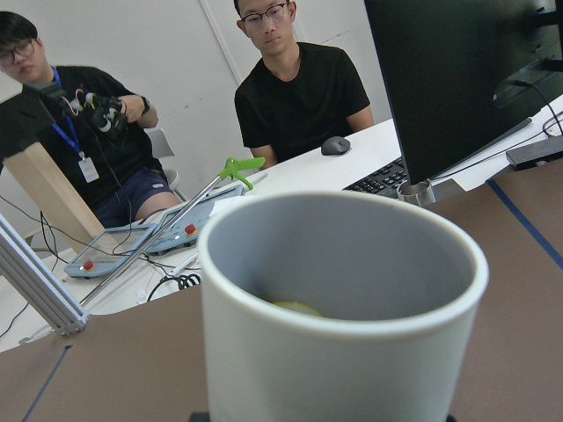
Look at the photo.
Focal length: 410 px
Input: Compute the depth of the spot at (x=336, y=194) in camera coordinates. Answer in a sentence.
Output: The spot at (x=336, y=194) appears at a camera distance of 15.2 centimetres.
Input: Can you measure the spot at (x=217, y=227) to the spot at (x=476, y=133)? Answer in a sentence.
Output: The spot at (x=217, y=227) and the spot at (x=476, y=133) are 64.7 centimetres apart.
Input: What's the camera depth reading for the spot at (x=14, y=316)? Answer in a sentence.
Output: The distance from the camera to the spot at (x=14, y=316) is 124.3 centimetres.
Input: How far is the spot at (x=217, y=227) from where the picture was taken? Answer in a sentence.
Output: The range from the camera to the spot at (x=217, y=227) is 13.1 centimetres.
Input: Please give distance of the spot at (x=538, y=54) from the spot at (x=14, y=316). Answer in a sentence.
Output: The spot at (x=538, y=54) and the spot at (x=14, y=316) are 148.9 centimetres apart.
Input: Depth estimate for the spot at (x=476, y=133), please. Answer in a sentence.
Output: Seen from the camera, the spot at (x=476, y=133) lies at a depth of 66.7 centimetres.
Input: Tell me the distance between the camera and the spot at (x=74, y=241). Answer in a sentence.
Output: The distance between the lens and the spot at (x=74, y=241) is 142.1 centimetres.
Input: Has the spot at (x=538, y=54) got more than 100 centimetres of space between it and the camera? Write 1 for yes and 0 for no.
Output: 0
